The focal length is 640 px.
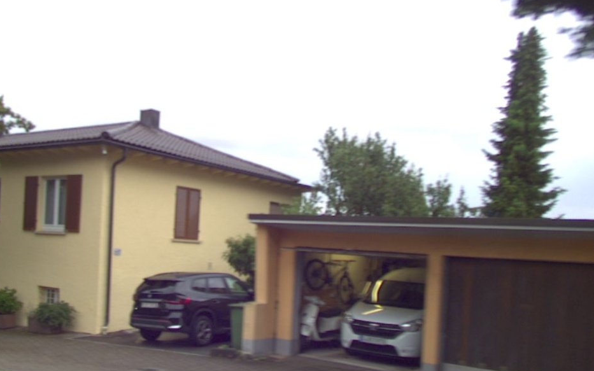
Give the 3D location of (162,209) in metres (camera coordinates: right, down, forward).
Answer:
(-3.85, 0.66, 17.81)

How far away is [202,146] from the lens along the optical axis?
22012mm

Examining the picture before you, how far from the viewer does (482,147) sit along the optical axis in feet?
75.5

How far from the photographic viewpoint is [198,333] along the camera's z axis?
13763 mm

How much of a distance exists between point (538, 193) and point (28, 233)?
1634 centimetres

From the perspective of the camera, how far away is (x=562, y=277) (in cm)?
1031

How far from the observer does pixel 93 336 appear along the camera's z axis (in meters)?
15.4

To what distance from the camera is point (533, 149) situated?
2230cm

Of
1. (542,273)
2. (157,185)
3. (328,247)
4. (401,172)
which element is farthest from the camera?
(401,172)

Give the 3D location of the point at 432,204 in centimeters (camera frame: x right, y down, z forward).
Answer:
(471, 70, 2322)

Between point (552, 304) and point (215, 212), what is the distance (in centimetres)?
1170

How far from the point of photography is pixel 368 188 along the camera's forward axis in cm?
2110

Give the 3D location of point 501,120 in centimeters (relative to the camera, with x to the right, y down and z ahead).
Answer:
(699, -212, 2356)

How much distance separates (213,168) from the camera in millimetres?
19657

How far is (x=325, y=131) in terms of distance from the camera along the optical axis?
23.8 meters

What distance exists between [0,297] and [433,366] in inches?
466

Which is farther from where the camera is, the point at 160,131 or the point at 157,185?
the point at 160,131

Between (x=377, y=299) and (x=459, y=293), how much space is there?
170cm

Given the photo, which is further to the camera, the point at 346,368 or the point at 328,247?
the point at 328,247

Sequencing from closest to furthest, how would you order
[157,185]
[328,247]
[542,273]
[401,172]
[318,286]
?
[542,273] → [328,247] → [318,286] → [157,185] → [401,172]

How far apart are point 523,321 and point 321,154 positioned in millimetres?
13767

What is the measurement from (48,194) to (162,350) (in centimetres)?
698

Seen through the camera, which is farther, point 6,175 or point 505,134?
point 505,134
